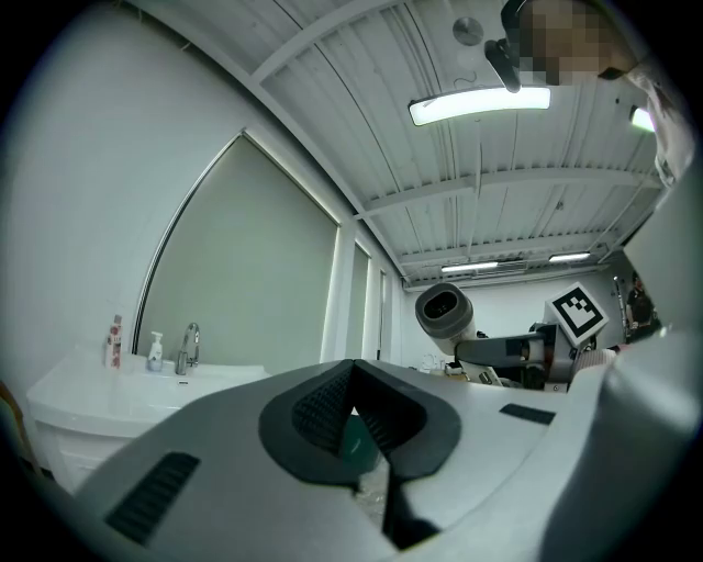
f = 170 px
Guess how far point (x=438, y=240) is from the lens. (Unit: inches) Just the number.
109.1
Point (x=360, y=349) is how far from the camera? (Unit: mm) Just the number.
2431
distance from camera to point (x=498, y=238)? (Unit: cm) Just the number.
236.5
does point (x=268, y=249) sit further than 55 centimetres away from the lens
yep
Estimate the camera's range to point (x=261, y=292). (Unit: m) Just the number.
1.184
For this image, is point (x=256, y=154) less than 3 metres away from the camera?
yep
